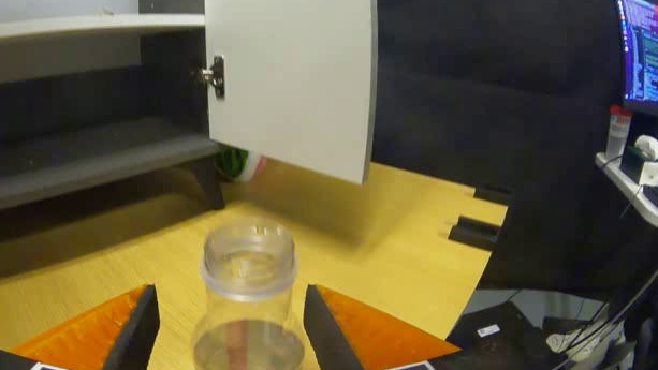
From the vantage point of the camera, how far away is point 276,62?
0.342 meters

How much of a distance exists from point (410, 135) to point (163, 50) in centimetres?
95.4

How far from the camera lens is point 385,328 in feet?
0.377

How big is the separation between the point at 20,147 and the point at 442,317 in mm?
613

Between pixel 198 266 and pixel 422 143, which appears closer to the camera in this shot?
pixel 198 266

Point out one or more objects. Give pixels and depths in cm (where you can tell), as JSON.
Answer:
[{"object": "light wooden worktop", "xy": [60, 270], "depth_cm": 30.4}, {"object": "open cabinet", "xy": [28, 33], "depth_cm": 20.3}, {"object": "clear bottle", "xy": [248, 323]}]

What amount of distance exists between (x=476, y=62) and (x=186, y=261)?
1.154 meters

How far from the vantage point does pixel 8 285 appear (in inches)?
9.86

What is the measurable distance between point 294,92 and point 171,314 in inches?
11.25

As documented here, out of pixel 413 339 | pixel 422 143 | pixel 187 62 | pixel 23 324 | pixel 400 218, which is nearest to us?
pixel 413 339

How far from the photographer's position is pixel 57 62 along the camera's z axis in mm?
398

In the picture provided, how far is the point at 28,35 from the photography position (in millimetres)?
220

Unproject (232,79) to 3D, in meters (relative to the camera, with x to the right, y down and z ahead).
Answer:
(-0.115, -0.147, 0.391)

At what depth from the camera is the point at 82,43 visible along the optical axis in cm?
42.1

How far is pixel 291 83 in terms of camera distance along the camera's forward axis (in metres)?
0.338

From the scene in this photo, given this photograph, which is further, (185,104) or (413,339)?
(185,104)

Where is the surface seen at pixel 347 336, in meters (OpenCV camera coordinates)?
(0.010, 0.059, 0.109)

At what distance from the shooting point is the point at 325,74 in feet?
1.021
